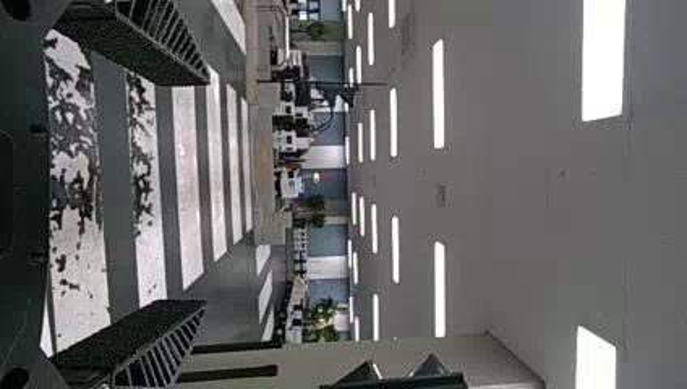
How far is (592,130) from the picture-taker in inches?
75.56

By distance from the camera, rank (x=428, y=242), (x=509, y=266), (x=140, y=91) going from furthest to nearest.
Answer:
(x=428, y=242), (x=509, y=266), (x=140, y=91)

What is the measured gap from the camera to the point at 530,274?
253.6cm

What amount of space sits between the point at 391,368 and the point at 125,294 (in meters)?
1.94

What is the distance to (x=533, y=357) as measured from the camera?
8.289 feet

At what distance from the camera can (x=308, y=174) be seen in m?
16.41

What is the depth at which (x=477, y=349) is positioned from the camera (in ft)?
9.53

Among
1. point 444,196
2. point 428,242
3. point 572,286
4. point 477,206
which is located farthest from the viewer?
point 428,242

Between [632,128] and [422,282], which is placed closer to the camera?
[632,128]

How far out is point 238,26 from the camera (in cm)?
581.2

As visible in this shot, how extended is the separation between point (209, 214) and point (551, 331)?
339.4 centimetres

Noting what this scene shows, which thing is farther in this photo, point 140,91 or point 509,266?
point 509,266

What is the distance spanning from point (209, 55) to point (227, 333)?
3470 millimetres

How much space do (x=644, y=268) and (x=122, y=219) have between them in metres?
2.84

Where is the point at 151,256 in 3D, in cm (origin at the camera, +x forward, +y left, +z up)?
(253.2, 139.3, -46.5)

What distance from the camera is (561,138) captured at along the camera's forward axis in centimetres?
217.0

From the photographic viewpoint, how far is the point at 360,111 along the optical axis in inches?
450.83

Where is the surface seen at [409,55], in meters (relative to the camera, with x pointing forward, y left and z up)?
(5.571, -1.039, 2.180)

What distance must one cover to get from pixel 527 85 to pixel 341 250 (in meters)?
14.54

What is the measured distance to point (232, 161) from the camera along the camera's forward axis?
200.35 inches

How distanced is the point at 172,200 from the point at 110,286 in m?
1.04

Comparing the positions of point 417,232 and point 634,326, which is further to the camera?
point 417,232

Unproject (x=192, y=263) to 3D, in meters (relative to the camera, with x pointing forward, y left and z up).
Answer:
(3.338, 1.446, -0.673)
